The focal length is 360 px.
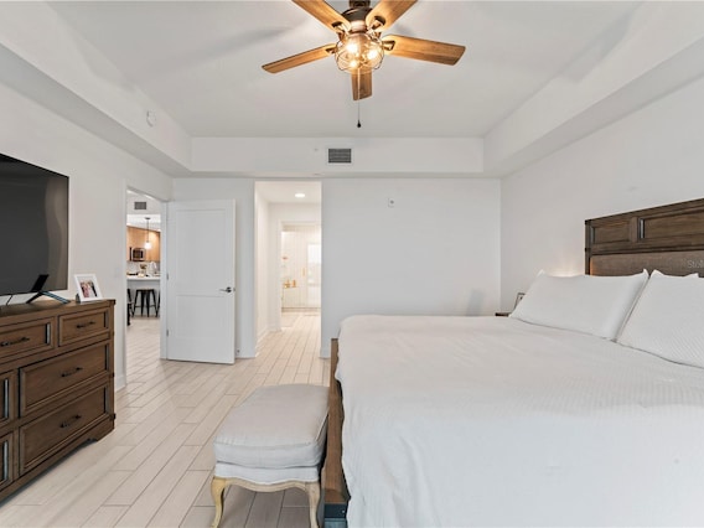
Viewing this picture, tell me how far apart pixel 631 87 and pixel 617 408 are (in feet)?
7.24

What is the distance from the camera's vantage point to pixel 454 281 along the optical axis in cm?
480

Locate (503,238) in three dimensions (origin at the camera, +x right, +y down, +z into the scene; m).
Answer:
(1.98, -0.33, 4.76)

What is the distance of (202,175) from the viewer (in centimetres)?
452

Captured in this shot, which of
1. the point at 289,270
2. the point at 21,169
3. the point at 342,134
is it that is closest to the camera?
the point at 21,169

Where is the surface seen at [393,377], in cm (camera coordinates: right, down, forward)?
(17, 47, 147)

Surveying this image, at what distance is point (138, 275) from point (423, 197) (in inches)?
305

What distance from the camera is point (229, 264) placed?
4450 mm

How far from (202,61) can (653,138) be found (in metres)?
3.29

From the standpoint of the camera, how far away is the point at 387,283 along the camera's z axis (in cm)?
475

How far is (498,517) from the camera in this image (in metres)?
1.13

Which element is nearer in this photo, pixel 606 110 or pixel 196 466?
pixel 196 466

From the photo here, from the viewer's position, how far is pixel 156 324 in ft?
23.4

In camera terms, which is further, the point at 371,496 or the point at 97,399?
the point at 97,399

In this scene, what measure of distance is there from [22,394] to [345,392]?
1757 mm

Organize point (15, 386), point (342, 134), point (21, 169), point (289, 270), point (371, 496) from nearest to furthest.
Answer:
1. point (371, 496)
2. point (15, 386)
3. point (21, 169)
4. point (342, 134)
5. point (289, 270)

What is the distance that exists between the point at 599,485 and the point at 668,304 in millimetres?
1200

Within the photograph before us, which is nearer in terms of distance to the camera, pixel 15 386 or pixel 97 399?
pixel 15 386

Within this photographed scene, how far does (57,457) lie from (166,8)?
276cm

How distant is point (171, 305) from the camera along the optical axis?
451cm

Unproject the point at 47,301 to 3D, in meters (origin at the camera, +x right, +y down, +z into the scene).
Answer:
(-2.07, 0.26, 2.31)

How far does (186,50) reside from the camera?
2.48 meters

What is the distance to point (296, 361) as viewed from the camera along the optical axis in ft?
15.0
